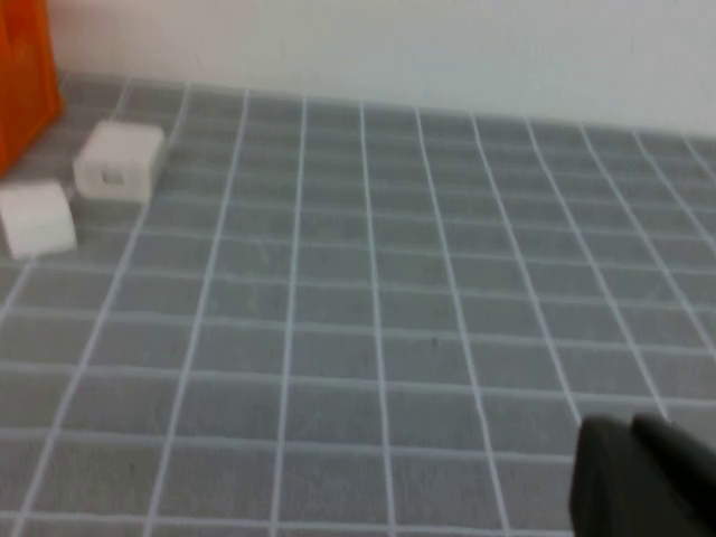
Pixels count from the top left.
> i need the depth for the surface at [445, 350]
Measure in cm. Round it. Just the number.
38
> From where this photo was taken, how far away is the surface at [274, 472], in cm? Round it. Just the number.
31
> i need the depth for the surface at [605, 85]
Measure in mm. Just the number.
609
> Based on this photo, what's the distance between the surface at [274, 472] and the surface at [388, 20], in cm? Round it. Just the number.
40
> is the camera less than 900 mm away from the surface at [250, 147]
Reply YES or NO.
YES
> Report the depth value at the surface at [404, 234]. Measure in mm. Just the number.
466
